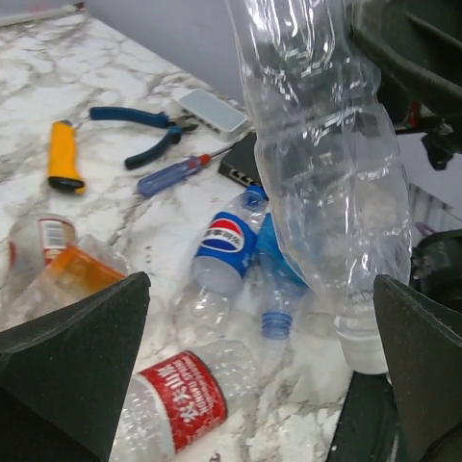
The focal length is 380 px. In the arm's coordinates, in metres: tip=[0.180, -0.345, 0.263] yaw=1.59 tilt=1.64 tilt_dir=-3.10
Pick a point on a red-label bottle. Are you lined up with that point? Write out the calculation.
Red-label bottle: at (173, 404)
Going straight down, the gripper lands at: (177, 433)
Gap right in the image ~ -0.008 m
Gap up in the image ~ 0.019 m
Image right, in the arm's axes = (cos(yaw), sin(yaw)) = (cos(1.59), sin(1.59)) = (-0.019, 1.000)
Image up, in the arm's axes = (-sin(yaw), cos(yaw)) = (-1.000, -0.019)
Move = gap right * image right + gap up * image up = -0.008 * (-0.019, 1.000) + 0.019 * (-1.000, -0.019) = (-0.019, -0.008) m
Goal = tip + move = (0.180, -0.345) + (-0.019, -0.008) = (0.161, -0.353) m
Distance to move = sqrt((-0.019)**2 + (-0.008)**2) = 0.021 m
Lined up (within 0.02 m)? 0.021 >= 0.02, so no
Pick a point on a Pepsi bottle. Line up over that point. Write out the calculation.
Pepsi bottle: at (225, 245)
Going straight down, the gripper lands at: (177, 433)
Gap right in the image ~ 0.016 m
Gap up in the image ~ 0.184 m
Image right, in the arm's axes = (cos(yaw), sin(yaw)) = (cos(1.59), sin(1.59)) = (-0.019, 1.000)
Image up, in the arm's axes = (-sin(yaw), cos(yaw)) = (-1.000, -0.019)
Move = gap right * image right + gap up * image up = 0.016 * (-0.019, 1.000) + 0.184 * (-1.000, -0.019) = (-0.184, 0.013) m
Goal = tip + move = (0.180, -0.345) + (-0.184, 0.013) = (-0.004, -0.332) m
Distance to move = sqrt((-0.184)**2 + 0.013**2) = 0.184 m
Lined up to begin with (within 0.02 m)? 0.184 >= 0.02, so no
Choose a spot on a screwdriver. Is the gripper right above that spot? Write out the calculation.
Screwdriver: at (173, 173)
Going straight down, the gripper lands at: (177, 433)
Gap right in the image ~ -0.060 m
Gap up in the image ~ 0.319 m
Image right, in the arm's axes = (cos(yaw), sin(yaw)) = (cos(1.59), sin(1.59)) = (-0.019, 1.000)
Image up, in the arm's axes = (-sin(yaw), cos(yaw)) = (-1.000, -0.019)
Move = gap right * image right + gap up * image up = -0.060 * (-0.019, 1.000) + 0.319 * (-1.000, -0.019) = (-0.318, -0.066) m
Goal = tip + move = (0.180, -0.345) + (-0.318, -0.066) = (-0.138, -0.411) m
Distance to move = sqrt((-0.318)**2 + (-0.066)**2) = 0.325 m
Lined up (within 0.02 m)? 0.325 >= 0.02, so no
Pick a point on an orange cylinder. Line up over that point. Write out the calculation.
Orange cylinder: at (61, 155)
Going straight down, the gripper lands at: (177, 433)
Gap right in the image ~ -0.190 m
Gap up in the image ~ 0.292 m
Image right, in the arm's axes = (cos(yaw), sin(yaw)) = (cos(1.59), sin(1.59)) = (-0.019, 1.000)
Image up, in the arm's axes = (-sin(yaw), cos(yaw)) = (-1.000, -0.019)
Move = gap right * image right + gap up * image up = -0.190 * (-0.019, 1.000) + 0.292 * (-1.000, -0.019) = (-0.288, -0.196) m
Goal = tip + move = (0.180, -0.345) + (-0.288, -0.196) = (-0.108, -0.541) m
Distance to move = sqrt((-0.288)**2 + (-0.196)**2) = 0.348 m
Lined up to begin with (within 0.02 m)? 0.348 >= 0.02, so no
